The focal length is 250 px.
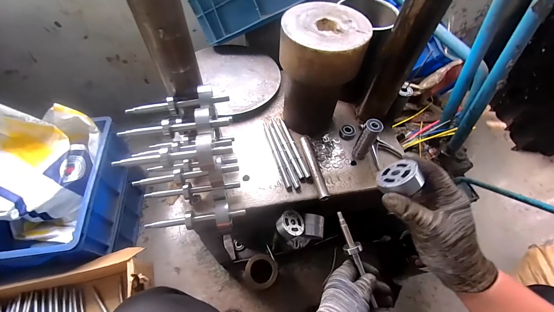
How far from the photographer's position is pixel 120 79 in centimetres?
100.9

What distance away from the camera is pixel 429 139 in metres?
0.63

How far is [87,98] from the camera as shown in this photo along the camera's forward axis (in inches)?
40.95

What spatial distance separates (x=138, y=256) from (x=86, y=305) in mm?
178

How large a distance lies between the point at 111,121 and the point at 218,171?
0.57m

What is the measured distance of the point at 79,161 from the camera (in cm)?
69.7

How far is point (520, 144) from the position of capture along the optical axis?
1111 millimetres

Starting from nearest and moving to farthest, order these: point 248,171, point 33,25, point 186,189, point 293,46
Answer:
point 293,46 < point 186,189 < point 248,171 < point 33,25

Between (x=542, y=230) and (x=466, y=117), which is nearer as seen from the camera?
(x=466, y=117)

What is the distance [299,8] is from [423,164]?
0.33m

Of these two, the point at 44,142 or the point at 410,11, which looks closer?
the point at 410,11

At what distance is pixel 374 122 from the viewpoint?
1.516ft

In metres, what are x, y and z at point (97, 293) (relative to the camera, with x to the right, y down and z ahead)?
(-0.470, 0.360, 0.649)

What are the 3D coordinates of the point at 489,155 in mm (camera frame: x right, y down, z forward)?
(929, -1, 1083)

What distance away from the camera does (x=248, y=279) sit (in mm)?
670

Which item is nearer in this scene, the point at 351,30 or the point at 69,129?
the point at 351,30

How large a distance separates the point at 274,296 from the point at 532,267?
2.534 feet

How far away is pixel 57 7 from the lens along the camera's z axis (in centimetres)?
77.4

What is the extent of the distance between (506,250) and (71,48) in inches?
65.95

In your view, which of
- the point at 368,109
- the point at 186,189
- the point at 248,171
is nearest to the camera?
the point at 186,189

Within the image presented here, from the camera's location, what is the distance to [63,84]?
983 millimetres

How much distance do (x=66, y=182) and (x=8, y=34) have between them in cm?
60.1

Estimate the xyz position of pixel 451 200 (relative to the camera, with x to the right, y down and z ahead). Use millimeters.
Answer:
(211, 54, 299)
